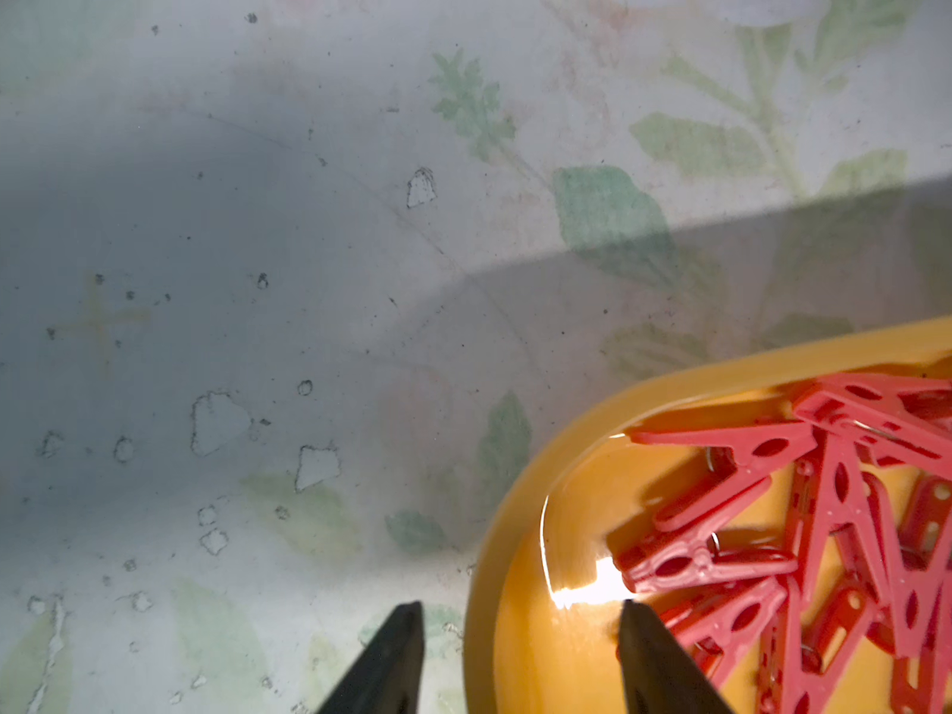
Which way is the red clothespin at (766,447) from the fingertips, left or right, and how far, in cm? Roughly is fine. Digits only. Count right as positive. +7
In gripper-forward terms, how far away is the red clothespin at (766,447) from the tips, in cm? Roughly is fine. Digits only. 4
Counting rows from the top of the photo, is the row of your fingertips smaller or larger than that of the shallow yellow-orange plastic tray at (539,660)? Smaller
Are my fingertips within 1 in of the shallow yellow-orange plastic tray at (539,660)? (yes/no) No
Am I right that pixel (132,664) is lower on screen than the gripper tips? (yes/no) Yes
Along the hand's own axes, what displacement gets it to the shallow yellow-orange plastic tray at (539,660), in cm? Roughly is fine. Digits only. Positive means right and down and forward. +1, +4, +1
